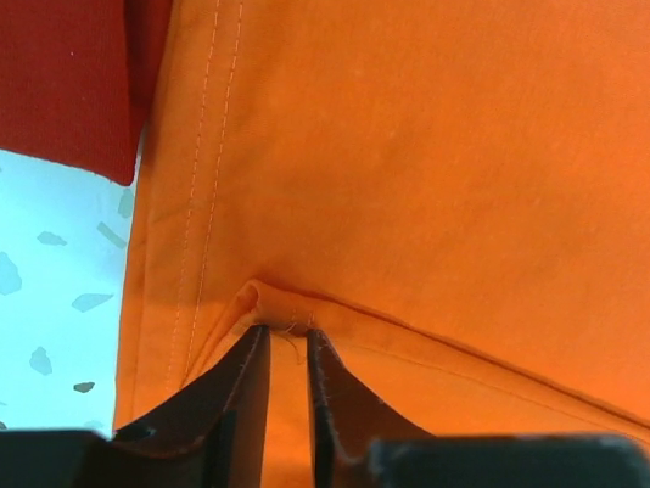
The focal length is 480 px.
Between the surface at column 289, row 392 and the surface at column 486, row 77, the greater distance from the camera belongs to the surface at column 289, row 392.
The surface at column 139, row 129 appears at a camera distance of 0.12 meters.
Relative to the camera, the surface at column 231, row 163 sits at a depth of 0.14 meters.
